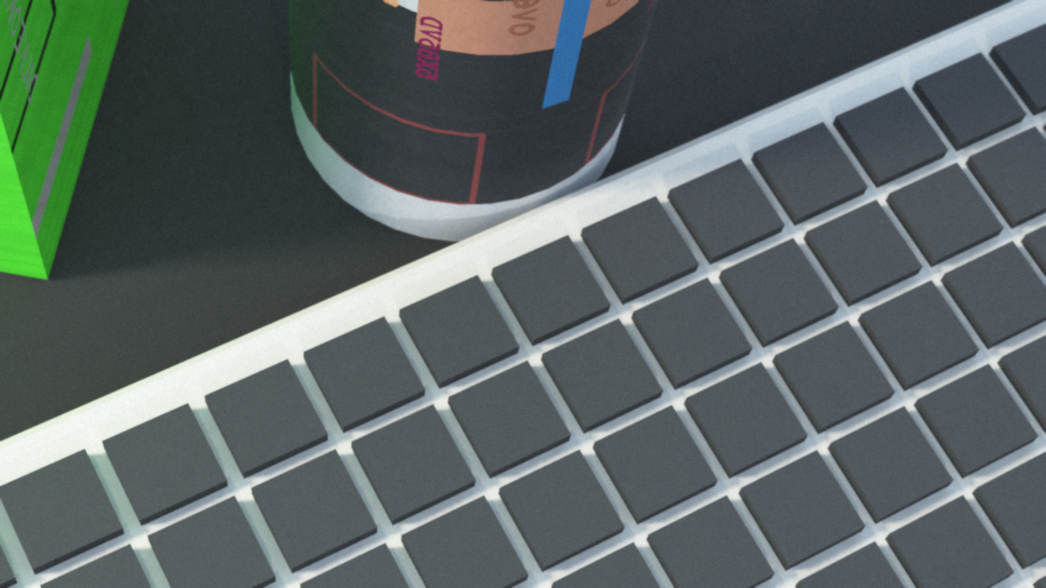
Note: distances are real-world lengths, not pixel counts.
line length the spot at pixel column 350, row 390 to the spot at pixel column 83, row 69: 81 mm.
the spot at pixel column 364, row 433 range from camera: 331 mm.
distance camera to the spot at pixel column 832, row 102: 372 mm.
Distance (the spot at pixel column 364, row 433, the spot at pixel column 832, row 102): 116 mm.
